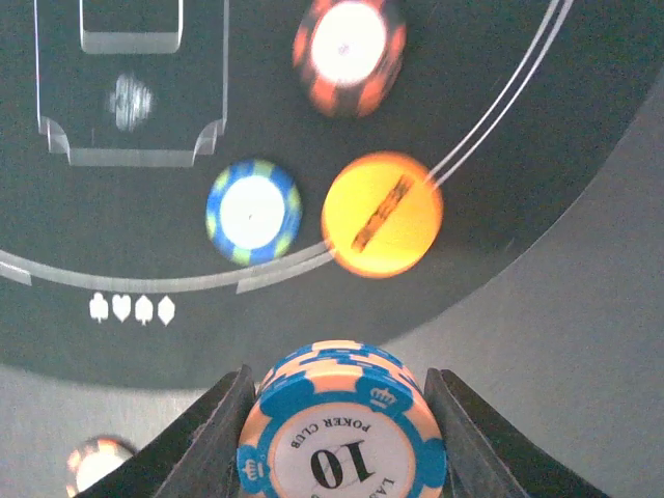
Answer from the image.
In the depth comparison of the spot at pixel (x=384, y=457) and the spot at pixel (x=51, y=199), the closer one is the spot at pixel (x=384, y=457).
In the depth comparison of the spot at pixel (x=498, y=223) and the spot at pixel (x=217, y=481), the closer one is the spot at pixel (x=217, y=481).
In the depth comparison of the spot at pixel (x=358, y=57) and the spot at pixel (x=523, y=343), the closer one is the spot at pixel (x=358, y=57).
From the viewpoint of this photo, the spot at pixel (x=57, y=287) is 189 mm away.
A string stretched from the spot at pixel (x=217, y=481) to the spot at pixel (x=523, y=343) would measure 150 mm.
